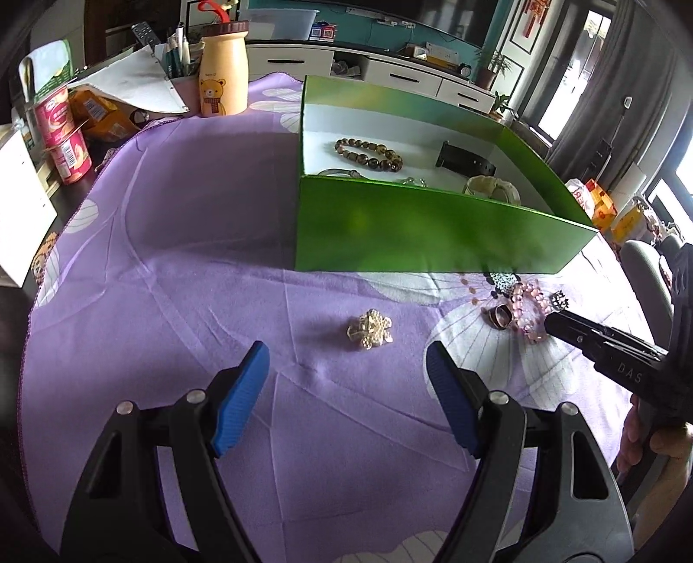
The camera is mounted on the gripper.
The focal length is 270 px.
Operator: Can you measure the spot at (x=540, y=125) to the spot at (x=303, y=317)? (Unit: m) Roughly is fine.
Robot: Around 3.36 m.
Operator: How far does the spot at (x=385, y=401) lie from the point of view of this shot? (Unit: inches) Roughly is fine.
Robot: I'd say 5 in.
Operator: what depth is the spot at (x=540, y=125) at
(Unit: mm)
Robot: That's 2034 mm.
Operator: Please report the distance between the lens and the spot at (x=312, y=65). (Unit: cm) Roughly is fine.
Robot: Approximately 132 cm.
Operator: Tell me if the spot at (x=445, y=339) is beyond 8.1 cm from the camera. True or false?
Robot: True.
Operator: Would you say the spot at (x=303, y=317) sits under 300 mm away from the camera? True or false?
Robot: True.
